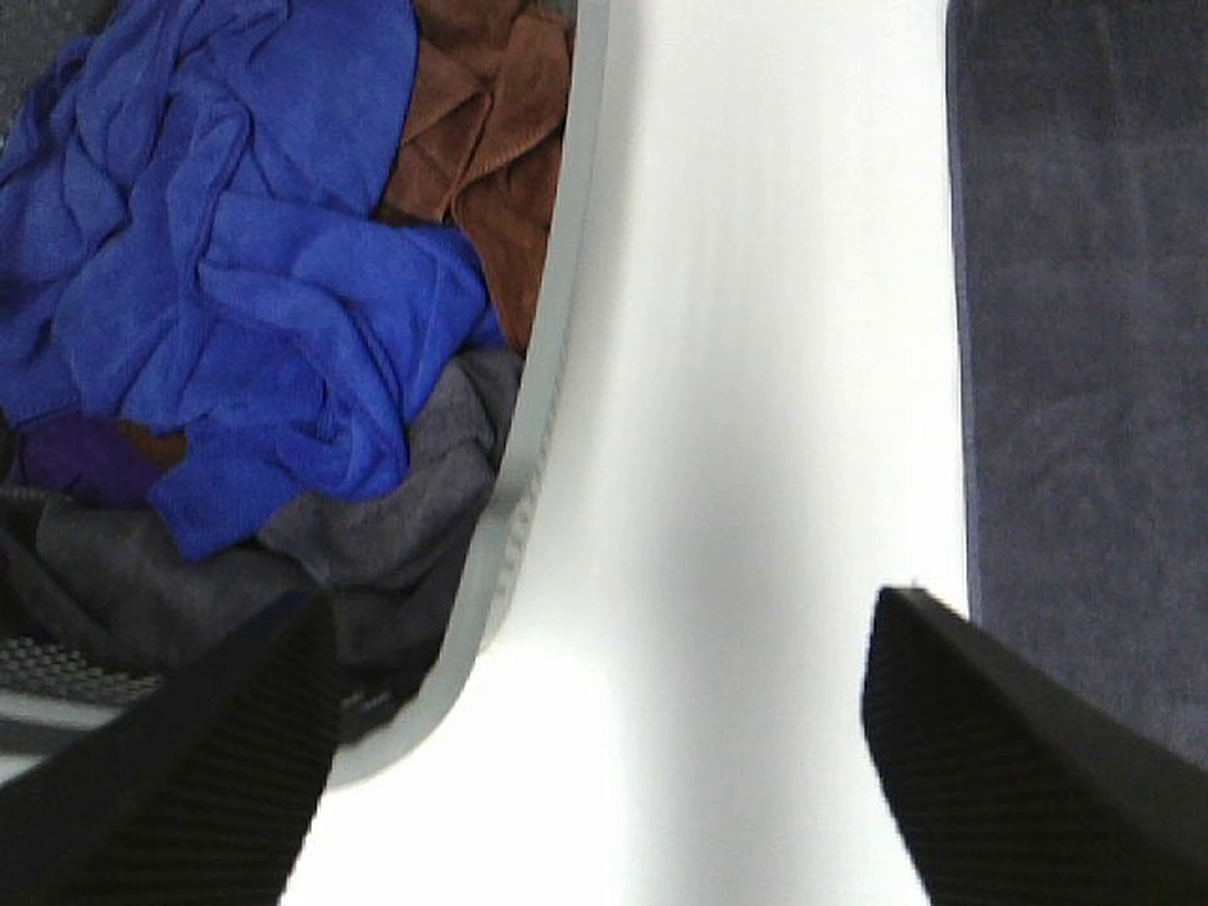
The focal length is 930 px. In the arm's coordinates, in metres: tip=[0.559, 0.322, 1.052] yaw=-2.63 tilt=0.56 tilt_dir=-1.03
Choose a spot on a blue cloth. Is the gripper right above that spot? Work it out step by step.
Blue cloth: at (202, 282)
Where the gripper would land: (594, 611)
Offset right in the picture ≈ -0.168 m
Offset up in the picture ≈ 0.137 m
Picture right, in the arm's axes = (cos(yaw), sin(yaw)) = (cos(-2.63), sin(-2.63)) = (-0.872, -0.490)
Picture up, in the arm's axes = (-sin(yaw), cos(yaw)) = (0.490, -0.872)
Move = offset right × picture right + offset up × picture up = -0.168 × (-0.872, -0.490) + 0.137 × (0.490, -0.872) = (0.214, -0.037) m
Goal = tip + move = (0.559, 0.322) + (0.214, -0.037) = (0.773, 0.285) m
Length of the move = √(0.214² + (-0.037)²) = 0.217 m
Lined up (within 0.02 m)? 0.217 ≥ 0.02, so no
